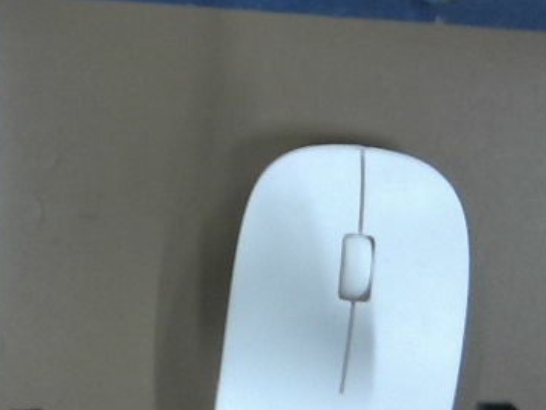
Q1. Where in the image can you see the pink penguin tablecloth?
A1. not visible

